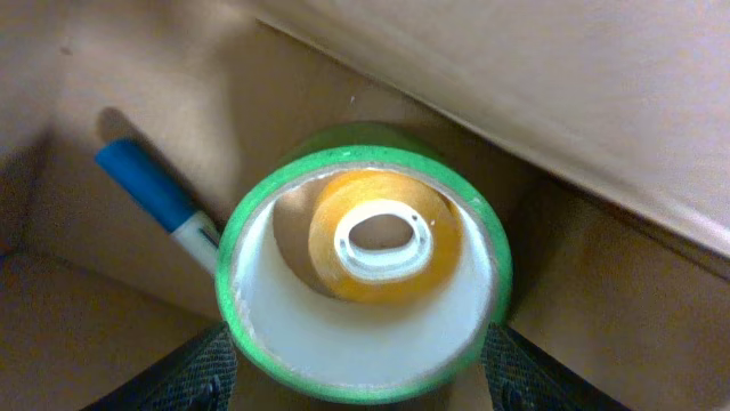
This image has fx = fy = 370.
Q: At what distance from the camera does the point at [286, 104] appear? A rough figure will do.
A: 14 cm
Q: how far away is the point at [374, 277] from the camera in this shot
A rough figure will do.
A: 16 cm
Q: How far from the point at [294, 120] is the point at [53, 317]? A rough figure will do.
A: 12 cm
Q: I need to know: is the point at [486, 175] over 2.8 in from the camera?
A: yep
